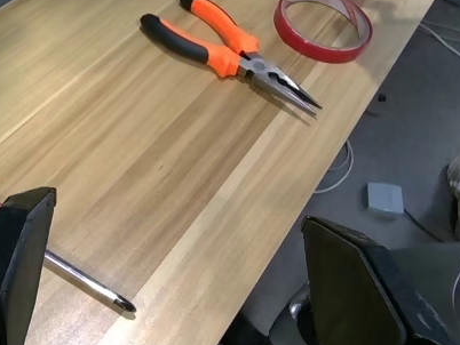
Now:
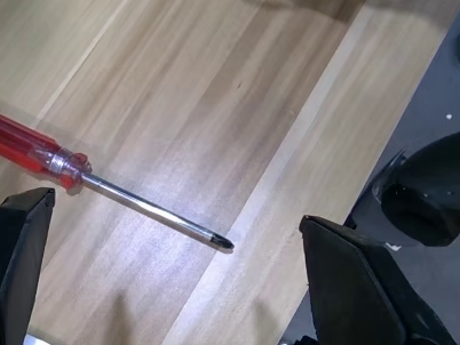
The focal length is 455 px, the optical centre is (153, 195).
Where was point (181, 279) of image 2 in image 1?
[78, 340]
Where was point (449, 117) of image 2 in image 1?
hidden
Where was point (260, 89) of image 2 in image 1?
[179, 173]
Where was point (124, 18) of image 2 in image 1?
[66, 97]
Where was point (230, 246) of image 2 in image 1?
[133, 310]
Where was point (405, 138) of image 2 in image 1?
hidden
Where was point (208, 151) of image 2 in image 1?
[124, 220]
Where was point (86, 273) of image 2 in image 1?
out of view
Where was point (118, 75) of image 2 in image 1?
[51, 143]
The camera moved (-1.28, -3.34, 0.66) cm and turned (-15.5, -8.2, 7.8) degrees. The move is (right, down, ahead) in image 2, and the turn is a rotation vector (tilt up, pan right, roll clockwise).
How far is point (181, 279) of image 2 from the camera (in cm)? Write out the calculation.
In image 1: (78, 340)
Lens distortion: small
Corrected for the turn = (78, 340) rotated by (15.5, 8.2, -7.8) degrees = (157, 216)
Shift in y = 216 - 279 = -63 px
Pixels from centre = 216 - 195 = 21 px
Depth = (focal length * move down - pixels from centre * move ahead) / shift = (455 * (-3.34) - 21 * 0.66) / (-63) = (-1519.7 - 13.86) / (-63) = -1533.56 / (-63) = 24.3 cm
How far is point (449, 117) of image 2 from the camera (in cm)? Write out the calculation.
In image 1: hidden, so can't triangulate
Depth ≈ 79.7 cm
